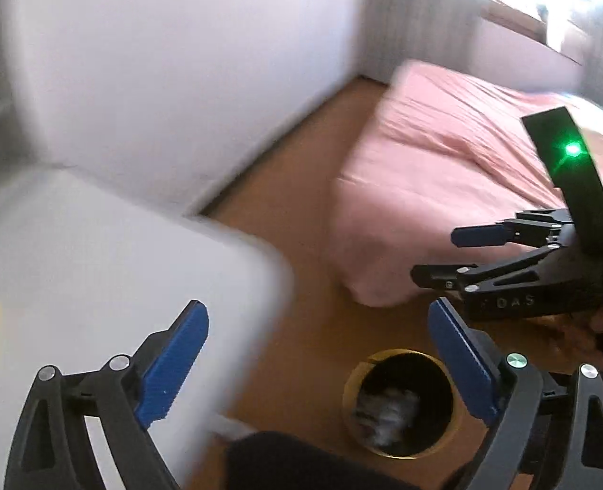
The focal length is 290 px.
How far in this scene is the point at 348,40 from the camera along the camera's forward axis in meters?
1.660

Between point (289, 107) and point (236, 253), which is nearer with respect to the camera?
point (236, 253)

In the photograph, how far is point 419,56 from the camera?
1888 mm

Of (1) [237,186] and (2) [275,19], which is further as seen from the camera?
(1) [237,186]

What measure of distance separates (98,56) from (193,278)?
1.995ft

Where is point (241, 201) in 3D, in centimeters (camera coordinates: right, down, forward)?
(-26.5, -19.0, 125.7)

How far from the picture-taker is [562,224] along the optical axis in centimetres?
14.4

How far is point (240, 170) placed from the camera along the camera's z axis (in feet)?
4.117

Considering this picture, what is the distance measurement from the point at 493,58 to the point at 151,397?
2.696 meters

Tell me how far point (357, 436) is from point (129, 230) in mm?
510

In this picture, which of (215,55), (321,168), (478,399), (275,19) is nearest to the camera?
(478,399)

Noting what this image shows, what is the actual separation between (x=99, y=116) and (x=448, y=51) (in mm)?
2420

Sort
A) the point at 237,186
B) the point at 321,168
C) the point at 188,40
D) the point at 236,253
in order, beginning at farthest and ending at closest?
the point at 321,168 → the point at 237,186 → the point at 188,40 → the point at 236,253

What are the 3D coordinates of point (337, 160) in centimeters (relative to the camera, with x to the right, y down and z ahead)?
(19.0, -44.7, 150.3)

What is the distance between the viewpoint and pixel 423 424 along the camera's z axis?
1.945 ft

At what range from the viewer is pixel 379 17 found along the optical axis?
1.743 meters

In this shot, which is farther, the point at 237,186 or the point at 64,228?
the point at 237,186

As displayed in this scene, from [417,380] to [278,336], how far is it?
16.59 inches

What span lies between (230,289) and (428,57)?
2.516 metres

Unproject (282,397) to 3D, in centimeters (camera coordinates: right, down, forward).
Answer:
(-5.5, 42.5, 73.3)

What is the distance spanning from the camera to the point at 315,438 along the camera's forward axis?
0.654 meters

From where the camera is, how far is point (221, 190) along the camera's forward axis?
45.99 inches

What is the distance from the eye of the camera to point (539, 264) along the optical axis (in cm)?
11.4
